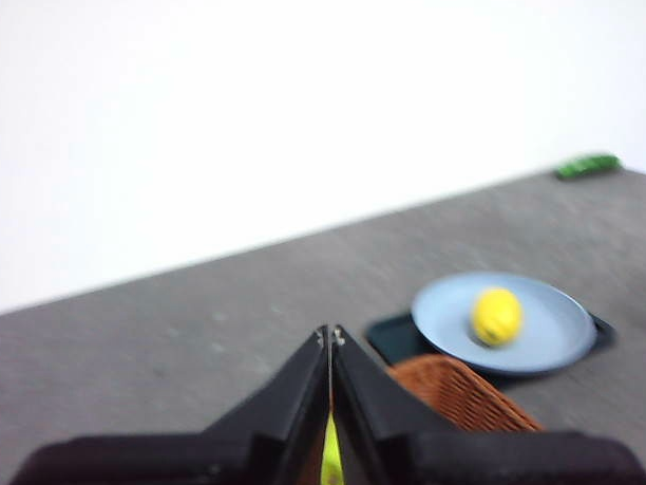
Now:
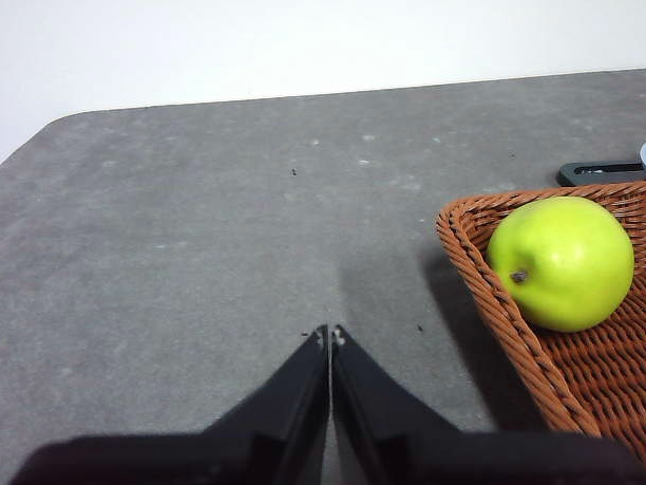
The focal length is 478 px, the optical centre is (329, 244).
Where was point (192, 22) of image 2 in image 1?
[39, 234]
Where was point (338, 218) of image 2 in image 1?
[201, 417]
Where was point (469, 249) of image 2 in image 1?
hidden
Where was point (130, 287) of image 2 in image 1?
out of view
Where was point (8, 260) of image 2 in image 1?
out of view
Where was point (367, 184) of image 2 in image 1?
[223, 372]
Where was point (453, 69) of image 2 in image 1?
[281, 230]
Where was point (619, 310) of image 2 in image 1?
hidden
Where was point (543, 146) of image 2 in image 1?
[355, 302]
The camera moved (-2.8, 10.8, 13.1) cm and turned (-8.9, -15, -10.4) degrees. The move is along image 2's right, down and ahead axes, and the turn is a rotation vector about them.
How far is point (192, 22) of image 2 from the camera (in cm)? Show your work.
In image 1: (39, 234)
Lens distortion: small
Without the rotation = (39, 234) rotated by (8.9, 15, 10.4) degrees = (197, 127)
Shift in y = 127 - 22 = 105 px
Pixels from centre = 127 - 244 = -117 px
Depth = (focal length * move down - pixels from centre * move ahead) / shift = (478 * 10.8 - (-117) * 13.1) / 105 = (5162.4 - (-1532.7)) / 105 = 6695.1 / 105 = 63.8 cm
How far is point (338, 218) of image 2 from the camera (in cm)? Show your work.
In image 1: (201, 417)
Lens distortion: small
Without the rotation = (201, 417) rotated by (8.9, 15, 10.4) degrees = (311, 319)
Shift in y = 319 - 218 = 101 px
Pixels from centre = 319 - 244 = 75 px
Depth = (focal length * move down - pixels from centre * move ahead) / shift = (478 * 10.8 - 75 * 13.1) / 101 = (5162.4 - 982.5) / 101 = 4179.9 / 101 = 41.4 cm
